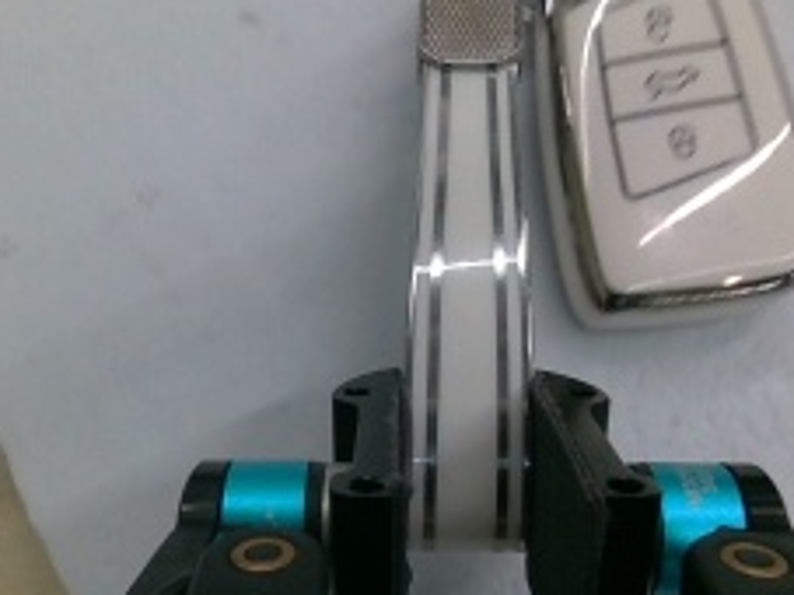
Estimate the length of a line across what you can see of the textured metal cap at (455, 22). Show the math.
Real span ≈ 1.5 cm
Opposite edges: (421, 22), (519, 22)
Apparent span = 519 - 421 = 98 px
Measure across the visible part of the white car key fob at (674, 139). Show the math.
Real span ≈ 4.1 cm
Opposite edges: (545, 163), (793, 119)
Apparent span = sqrt((793 - 545)^2 + (163 - 119)^2) = 252 px
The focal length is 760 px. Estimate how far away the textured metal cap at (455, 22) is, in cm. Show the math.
Depth = focal length * real span / apparent span = 760 * 1.5 / 98 = 11.6 cm
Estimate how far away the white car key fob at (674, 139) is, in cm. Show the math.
Depth = focal length * real span / apparent span = 760 * 4.1 / 252 = 12.4 cm
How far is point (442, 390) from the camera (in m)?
0.095
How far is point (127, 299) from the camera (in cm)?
13.3
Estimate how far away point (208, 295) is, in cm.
13.3
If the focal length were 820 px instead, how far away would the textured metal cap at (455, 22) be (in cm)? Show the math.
Depth = focal length * real span / apparent span = 820 * 1.5 / 98 = 12.6 cm
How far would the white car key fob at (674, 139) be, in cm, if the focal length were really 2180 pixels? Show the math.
Depth = focal length * real span / apparent span = 2180 * 4.1 / 252 = 35.5 cm
